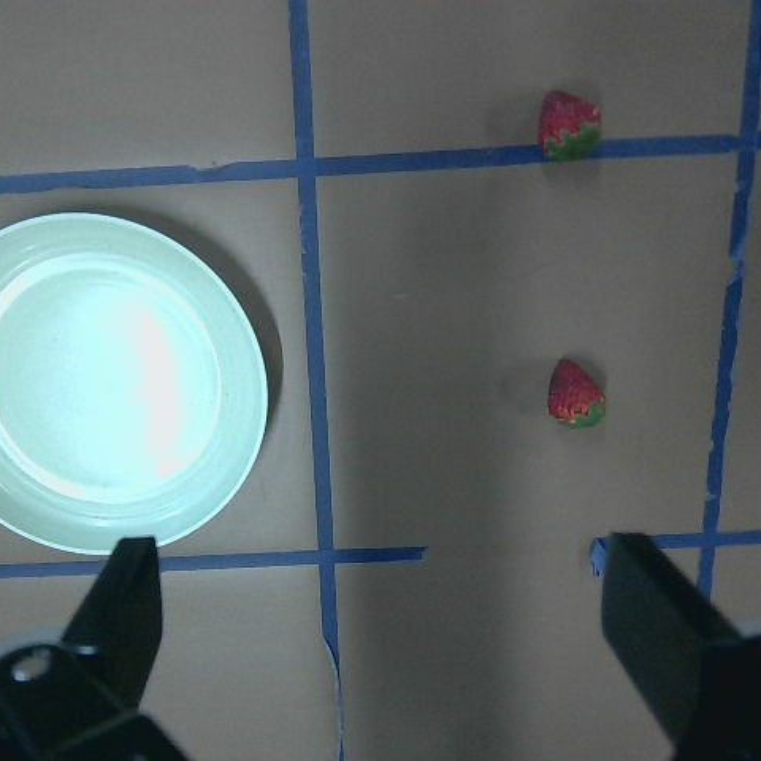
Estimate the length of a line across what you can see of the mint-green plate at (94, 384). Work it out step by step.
Physical size: about 19.9 cm
Edge pixels: (91, 214), (91, 552)
Size in pixels = 552 - 214 = 338 px
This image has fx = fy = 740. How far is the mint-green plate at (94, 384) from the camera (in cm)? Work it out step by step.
Depth = focal length * physical size / size in pixels = 740 * 19.9 / 338 = 43.6 cm
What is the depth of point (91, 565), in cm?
47.2
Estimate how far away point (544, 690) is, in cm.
49.5
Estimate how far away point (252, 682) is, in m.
0.49
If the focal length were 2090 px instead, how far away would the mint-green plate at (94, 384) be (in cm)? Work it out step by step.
Depth = focal length * physical size / size in pixels = 2090 * 19.9 / 338 = 123.1 cm
